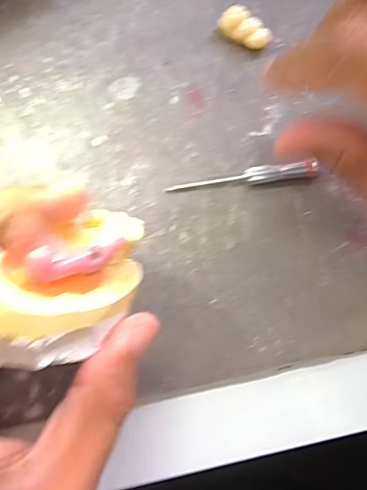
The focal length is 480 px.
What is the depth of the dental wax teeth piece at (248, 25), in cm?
20.6
